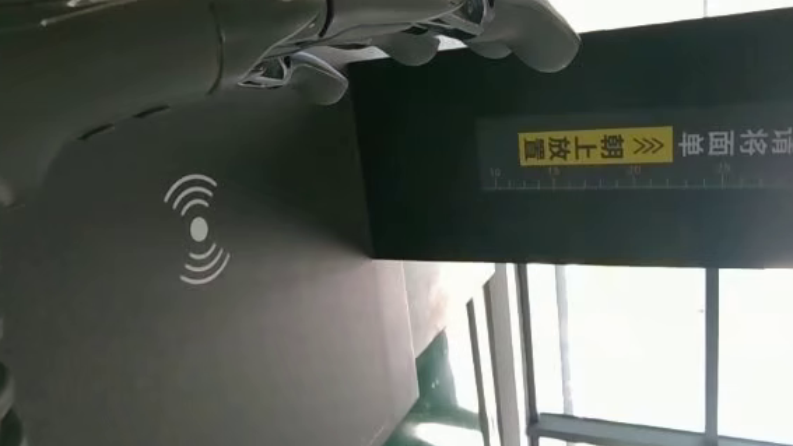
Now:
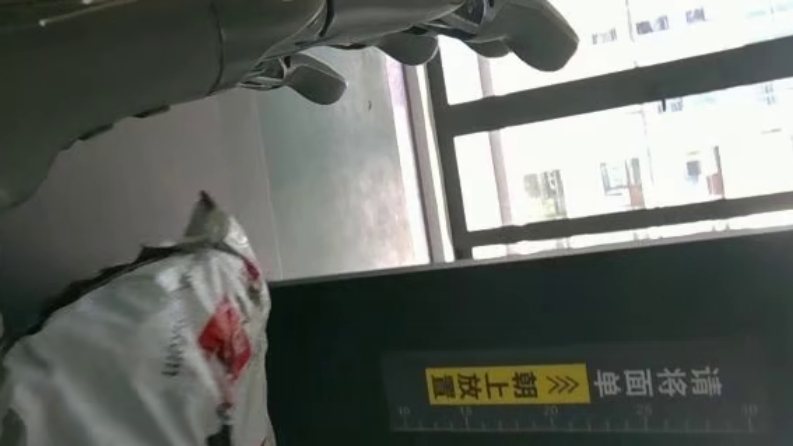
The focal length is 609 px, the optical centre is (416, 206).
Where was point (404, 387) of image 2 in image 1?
[496, 151]
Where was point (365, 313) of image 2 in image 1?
[463, 84]
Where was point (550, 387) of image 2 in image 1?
[636, 148]
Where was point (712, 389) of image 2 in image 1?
[791, 148]
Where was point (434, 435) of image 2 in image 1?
[521, 194]
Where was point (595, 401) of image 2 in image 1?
[677, 161]
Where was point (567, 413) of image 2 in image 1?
[649, 171]
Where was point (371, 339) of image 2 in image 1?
[467, 108]
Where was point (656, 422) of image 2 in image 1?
[732, 179]
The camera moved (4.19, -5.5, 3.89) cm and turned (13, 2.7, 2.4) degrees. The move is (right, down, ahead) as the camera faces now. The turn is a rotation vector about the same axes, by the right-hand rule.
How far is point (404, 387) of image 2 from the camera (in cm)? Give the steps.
Same point in image 1: (496, 151)
Lens distortion: small
Without the rotation = (496, 151) rotated by (-13, -2.7, -2.4) degrees = (468, 287)
Shift in y = 287 − 387 = -100 px
Pixels from centre = 287 − 206 = 81 px
Depth = (focal length × move down − pixels from centre × move ahead) ÷ shift = (609 × (-5.5) − 81 × 3.89) ÷ (-100) = (-3349.5 − 315.09) ÷ (-100) = -3664.59 ÷ (-100) = 36.6 cm
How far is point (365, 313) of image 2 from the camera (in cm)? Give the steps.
Same point in image 1: (463, 84)
Lens distortion: small
Without the rotation = (463, 84) rotated by (-13, -2.7, -2.4) degrees = (431, 223)
Shift in y = 223 − 313 = -90 px
Pixels from centre = 223 − 206 = 17 px
Depth = (focal length × move down − pixels from centre × move ahead) ÷ shift = (609 × (-5.5) − 17 × 3.89) ÷ (-90) = (-3349.5 − 66.13) ÷ (-90) = -3415.63 ÷ (-90) = 38.0 cm
